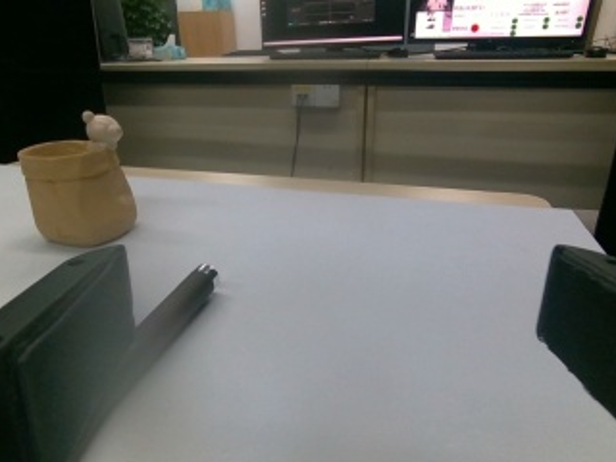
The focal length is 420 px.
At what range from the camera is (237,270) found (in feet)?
1.017

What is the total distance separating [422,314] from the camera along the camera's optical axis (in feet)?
0.848

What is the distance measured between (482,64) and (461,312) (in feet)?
3.532

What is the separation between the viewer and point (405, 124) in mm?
1481

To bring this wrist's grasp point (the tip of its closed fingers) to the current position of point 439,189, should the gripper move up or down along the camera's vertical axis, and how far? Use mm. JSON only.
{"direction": "up", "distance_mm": 57}

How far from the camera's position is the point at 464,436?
0.181 meters

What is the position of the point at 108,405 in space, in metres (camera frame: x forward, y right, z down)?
(0.197, -0.096, 0.084)

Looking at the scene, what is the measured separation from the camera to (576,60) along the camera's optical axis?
3.632 feet

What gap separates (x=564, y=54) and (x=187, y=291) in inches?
56.21

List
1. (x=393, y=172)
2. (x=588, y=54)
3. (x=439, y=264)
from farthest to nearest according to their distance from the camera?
(x=393, y=172)
(x=588, y=54)
(x=439, y=264)

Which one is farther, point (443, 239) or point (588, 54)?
point (588, 54)

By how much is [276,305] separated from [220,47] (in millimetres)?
2215

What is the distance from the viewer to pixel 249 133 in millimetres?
1612

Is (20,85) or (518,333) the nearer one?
(518,333)

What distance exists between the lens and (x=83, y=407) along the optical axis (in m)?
0.069

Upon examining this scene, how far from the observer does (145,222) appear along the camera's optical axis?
394 millimetres

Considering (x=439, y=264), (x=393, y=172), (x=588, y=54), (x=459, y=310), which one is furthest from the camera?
(x=393, y=172)

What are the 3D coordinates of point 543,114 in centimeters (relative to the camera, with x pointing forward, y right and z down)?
(135.5, 75.5, -37.4)

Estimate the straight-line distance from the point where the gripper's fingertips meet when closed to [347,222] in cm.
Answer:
27.3

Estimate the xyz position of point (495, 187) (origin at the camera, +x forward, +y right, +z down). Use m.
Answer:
(1.489, 0.660, -0.153)

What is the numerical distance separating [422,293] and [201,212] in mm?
232

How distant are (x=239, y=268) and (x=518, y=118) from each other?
135.7cm

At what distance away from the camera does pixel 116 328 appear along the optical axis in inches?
3.16

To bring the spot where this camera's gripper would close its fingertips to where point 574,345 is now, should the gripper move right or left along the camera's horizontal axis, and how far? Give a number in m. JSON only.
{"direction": "right", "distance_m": 0.046}

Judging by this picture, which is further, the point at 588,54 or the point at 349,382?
the point at 588,54

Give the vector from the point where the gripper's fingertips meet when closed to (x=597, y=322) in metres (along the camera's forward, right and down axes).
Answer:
(-0.037, 0.046, 0.010)

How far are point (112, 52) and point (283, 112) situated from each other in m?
0.980
